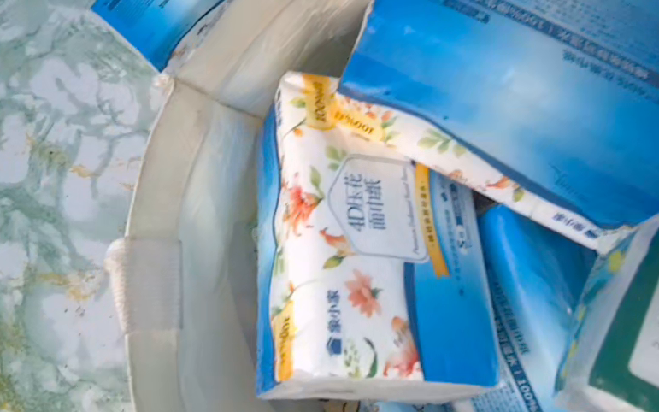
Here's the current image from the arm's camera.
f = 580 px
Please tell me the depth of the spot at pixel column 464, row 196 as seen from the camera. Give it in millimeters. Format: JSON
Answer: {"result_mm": 266}
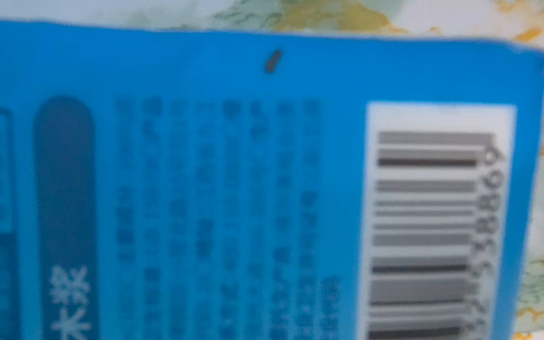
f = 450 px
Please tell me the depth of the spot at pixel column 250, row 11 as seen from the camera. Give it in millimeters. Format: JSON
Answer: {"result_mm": 121}
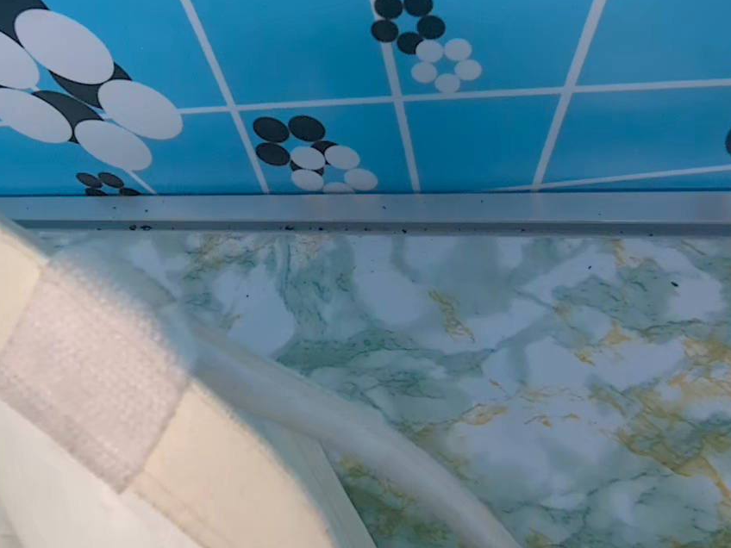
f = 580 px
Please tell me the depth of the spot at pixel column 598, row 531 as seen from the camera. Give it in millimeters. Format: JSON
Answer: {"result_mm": 303}
